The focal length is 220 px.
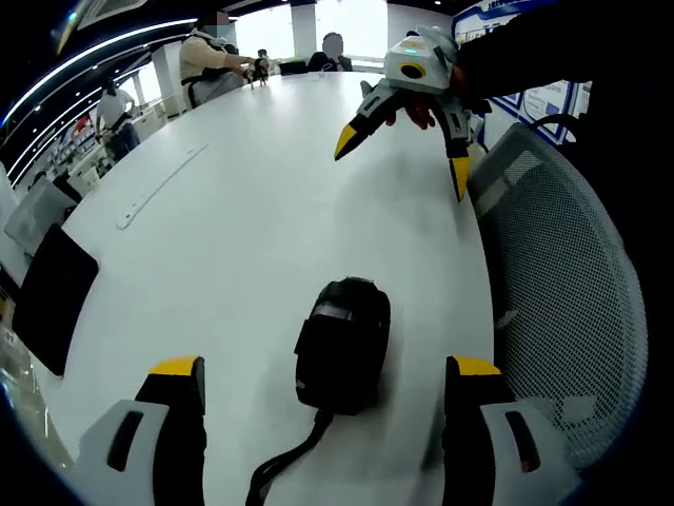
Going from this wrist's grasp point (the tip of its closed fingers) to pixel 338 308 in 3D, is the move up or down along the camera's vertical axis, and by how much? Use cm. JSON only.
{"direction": "up", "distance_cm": 3.3}

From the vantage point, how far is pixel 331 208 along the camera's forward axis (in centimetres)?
28.5

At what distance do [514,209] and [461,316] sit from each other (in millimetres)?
196

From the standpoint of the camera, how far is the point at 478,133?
1.729 meters

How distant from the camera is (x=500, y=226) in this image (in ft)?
0.879

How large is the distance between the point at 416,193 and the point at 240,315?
28.1 centimetres

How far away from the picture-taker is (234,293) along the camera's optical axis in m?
0.210

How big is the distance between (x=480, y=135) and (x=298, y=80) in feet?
6.773

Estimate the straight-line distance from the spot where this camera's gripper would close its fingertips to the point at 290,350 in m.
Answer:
0.076

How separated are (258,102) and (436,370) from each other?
95.7 cm

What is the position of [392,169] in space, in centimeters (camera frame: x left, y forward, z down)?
(-9.9, 34.4, -14.7)

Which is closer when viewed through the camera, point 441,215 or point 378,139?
point 441,215

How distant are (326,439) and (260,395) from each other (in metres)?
0.064

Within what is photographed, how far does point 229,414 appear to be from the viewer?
138 mm

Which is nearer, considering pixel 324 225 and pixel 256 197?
pixel 324 225

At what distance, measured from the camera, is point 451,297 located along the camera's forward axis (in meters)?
0.206

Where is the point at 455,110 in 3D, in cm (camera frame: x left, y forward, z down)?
(-13.9, 18.4, -16.6)

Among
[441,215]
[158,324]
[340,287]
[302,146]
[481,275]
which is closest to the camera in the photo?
[340,287]

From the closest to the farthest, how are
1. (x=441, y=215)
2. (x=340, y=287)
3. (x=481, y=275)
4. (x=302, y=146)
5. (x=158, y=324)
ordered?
1. (x=340, y=287)
2. (x=158, y=324)
3. (x=481, y=275)
4. (x=441, y=215)
5. (x=302, y=146)

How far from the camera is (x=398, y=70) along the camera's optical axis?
16.7 centimetres

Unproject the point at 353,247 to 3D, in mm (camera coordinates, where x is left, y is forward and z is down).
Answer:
(-22, 246, -11)

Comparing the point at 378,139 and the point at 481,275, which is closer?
the point at 481,275

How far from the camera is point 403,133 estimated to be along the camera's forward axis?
0.449 metres

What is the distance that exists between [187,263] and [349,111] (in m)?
0.580

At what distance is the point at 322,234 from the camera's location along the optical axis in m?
0.257

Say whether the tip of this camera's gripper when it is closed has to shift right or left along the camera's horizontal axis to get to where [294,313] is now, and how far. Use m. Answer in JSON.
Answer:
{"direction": "left", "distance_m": 0.039}

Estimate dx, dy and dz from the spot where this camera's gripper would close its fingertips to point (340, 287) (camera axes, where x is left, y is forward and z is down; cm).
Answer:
(-0.1, 0.5, -4.2)
